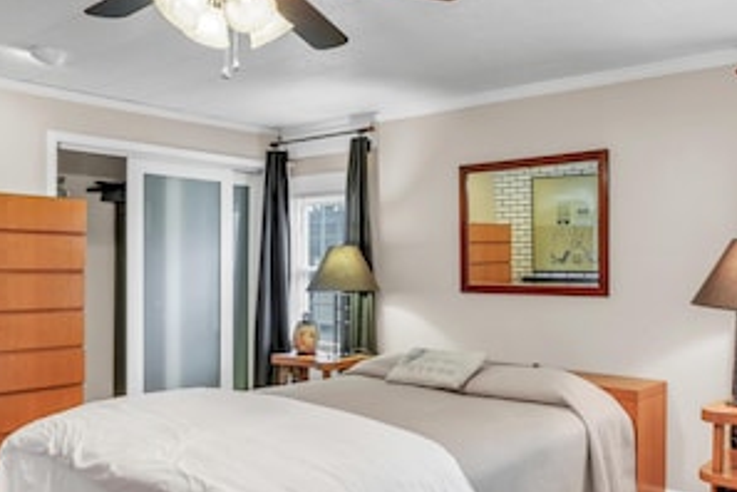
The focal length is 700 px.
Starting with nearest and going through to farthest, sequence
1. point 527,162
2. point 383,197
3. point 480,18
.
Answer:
point 480,18 < point 527,162 < point 383,197

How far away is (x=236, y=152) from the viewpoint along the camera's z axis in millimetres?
5498

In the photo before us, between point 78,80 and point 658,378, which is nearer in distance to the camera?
point 658,378

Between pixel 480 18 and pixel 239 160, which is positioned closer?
pixel 480 18

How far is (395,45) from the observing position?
3433mm

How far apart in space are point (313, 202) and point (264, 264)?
1.99ft

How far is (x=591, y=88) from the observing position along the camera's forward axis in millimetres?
3769

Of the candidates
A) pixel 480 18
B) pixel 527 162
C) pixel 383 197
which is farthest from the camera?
pixel 383 197

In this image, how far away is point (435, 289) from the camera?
454 centimetres

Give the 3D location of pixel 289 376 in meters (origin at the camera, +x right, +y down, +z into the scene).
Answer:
(-0.54, 0.94, 5.13)

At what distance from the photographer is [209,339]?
549 cm

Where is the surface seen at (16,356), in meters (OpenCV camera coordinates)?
(-1.80, 0.59, 3.92)

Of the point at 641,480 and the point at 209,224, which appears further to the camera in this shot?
the point at 209,224

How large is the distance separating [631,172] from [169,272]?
332 centimetres

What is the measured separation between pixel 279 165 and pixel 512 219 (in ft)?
6.96

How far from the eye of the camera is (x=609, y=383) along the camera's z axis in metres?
3.34

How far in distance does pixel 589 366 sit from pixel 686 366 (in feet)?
1.81

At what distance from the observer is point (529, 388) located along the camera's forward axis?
9.91 ft

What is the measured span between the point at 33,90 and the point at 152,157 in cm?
83

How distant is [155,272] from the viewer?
17.1ft

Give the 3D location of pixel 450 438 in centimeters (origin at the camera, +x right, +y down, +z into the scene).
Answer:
(30, 68, 243)

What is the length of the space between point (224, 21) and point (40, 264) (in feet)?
8.48

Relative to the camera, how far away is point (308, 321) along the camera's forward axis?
508 cm
